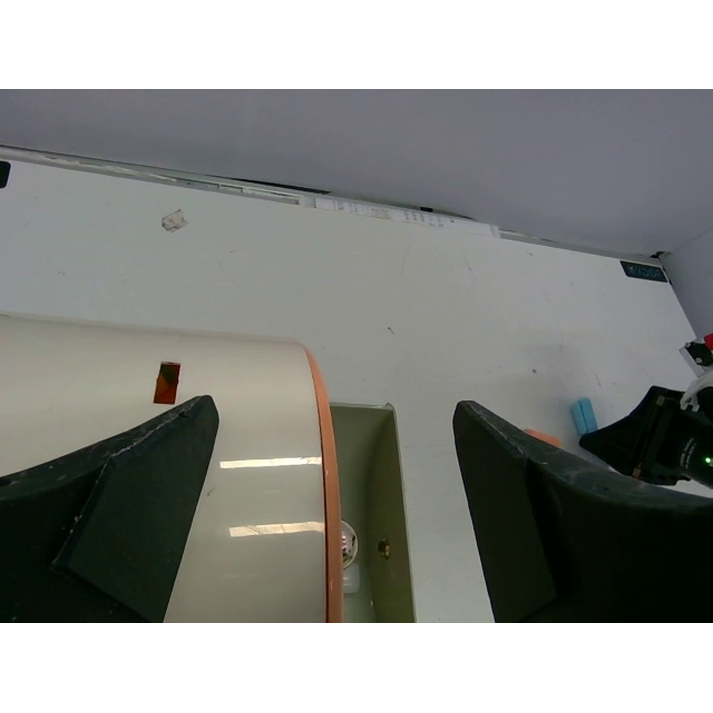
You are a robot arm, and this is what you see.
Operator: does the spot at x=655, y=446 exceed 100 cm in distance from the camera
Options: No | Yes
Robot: No
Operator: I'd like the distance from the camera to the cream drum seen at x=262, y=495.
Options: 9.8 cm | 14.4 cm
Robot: 14.4 cm
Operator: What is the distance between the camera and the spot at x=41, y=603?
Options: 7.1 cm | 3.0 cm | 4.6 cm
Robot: 7.1 cm
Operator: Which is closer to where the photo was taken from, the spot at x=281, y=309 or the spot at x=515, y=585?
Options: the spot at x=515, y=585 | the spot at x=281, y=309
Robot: the spot at x=515, y=585
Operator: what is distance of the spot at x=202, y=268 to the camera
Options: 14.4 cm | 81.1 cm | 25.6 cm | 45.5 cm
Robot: 45.5 cm
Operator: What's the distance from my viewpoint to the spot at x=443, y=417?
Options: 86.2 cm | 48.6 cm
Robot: 48.6 cm
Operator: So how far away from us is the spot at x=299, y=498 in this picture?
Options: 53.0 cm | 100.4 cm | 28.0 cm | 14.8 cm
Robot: 14.8 cm
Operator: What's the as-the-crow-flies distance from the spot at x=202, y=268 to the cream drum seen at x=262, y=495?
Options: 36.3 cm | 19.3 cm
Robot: 36.3 cm
